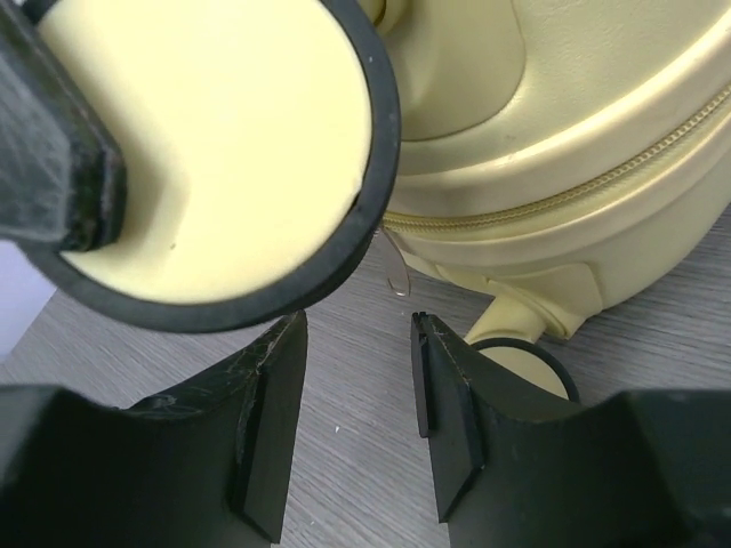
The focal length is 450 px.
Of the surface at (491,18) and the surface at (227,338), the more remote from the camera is the surface at (227,338).
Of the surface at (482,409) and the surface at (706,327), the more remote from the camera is the surface at (706,327).
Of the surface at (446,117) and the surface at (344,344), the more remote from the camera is the surface at (344,344).
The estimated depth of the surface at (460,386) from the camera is 88mm.
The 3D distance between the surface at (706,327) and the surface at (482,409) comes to 173mm.
